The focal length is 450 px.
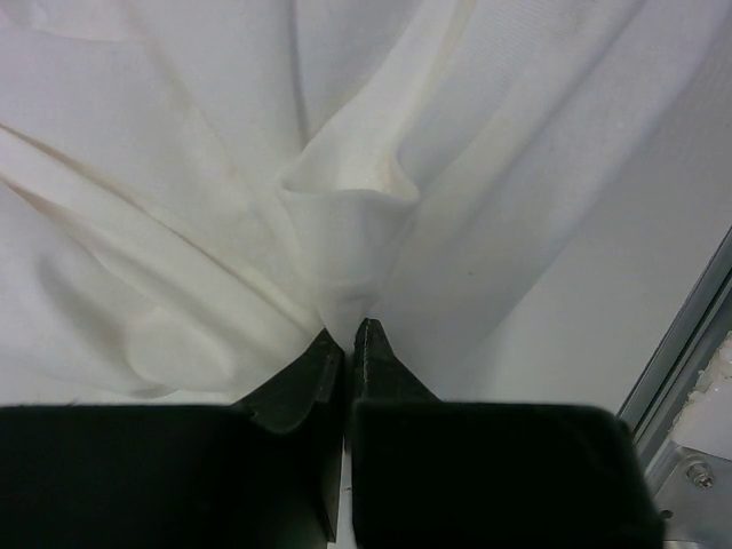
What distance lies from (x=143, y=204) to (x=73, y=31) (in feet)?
0.195

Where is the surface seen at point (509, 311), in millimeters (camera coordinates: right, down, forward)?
(64, 14, 203)

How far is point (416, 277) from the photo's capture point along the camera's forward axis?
0.184m

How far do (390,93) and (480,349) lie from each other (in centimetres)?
12.6

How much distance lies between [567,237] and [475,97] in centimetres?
7.1

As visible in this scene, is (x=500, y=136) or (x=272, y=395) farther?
(x=500, y=136)

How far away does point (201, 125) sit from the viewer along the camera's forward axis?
6.25 inches

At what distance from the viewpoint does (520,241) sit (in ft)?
0.585

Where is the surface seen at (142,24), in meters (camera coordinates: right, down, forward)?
(-0.075, -0.085, 0.146)

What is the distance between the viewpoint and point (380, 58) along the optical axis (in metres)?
0.150

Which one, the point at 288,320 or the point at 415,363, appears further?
the point at 415,363

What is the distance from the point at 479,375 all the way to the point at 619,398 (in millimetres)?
69

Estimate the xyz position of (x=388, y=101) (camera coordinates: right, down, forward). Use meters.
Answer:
(0.006, -0.059, 0.147)

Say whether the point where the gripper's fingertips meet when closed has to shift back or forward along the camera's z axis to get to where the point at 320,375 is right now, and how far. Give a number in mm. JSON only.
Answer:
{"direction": "back", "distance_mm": 55}

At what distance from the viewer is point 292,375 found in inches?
3.73

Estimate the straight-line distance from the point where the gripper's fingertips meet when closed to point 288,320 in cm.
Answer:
3.8

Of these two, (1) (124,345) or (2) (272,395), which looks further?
(1) (124,345)

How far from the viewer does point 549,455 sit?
31 mm

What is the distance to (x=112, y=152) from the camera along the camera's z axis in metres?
0.159

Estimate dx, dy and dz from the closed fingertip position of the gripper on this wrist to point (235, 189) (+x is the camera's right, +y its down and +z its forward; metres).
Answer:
(-0.044, -0.050, 0.017)

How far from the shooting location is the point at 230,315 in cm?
17.3

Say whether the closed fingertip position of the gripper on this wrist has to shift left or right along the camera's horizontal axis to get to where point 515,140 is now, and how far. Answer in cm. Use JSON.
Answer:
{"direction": "right", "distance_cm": 5.5}

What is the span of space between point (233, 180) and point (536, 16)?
11.4cm

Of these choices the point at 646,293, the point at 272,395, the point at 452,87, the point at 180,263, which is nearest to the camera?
the point at 272,395

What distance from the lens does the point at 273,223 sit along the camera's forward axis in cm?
16.8

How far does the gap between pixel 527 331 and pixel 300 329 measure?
107mm

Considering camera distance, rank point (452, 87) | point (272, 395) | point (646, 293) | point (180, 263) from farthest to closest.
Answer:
point (646, 293)
point (180, 263)
point (452, 87)
point (272, 395)
